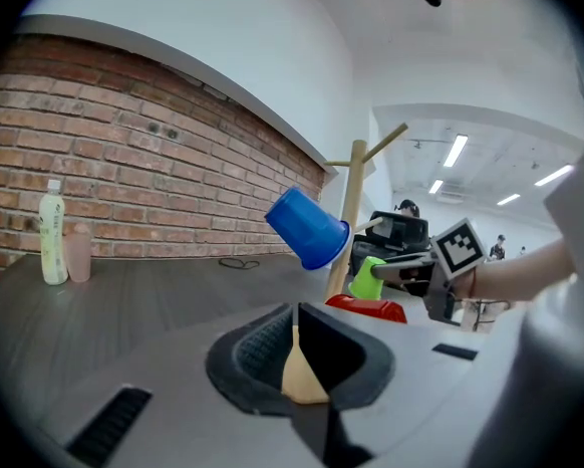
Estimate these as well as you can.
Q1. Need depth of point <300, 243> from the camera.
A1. About 0.148 metres from the camera.

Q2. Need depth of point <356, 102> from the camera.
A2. About 1.054 metres from the camera.

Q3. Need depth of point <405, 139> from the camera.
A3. About 2.334 metres from the camera.

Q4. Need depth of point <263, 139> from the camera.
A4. About 0.691 metres from the camera.

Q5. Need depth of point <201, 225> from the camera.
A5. About 0.553 metres from the camera.

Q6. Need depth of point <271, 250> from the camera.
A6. About 0.894 metres from the camera.

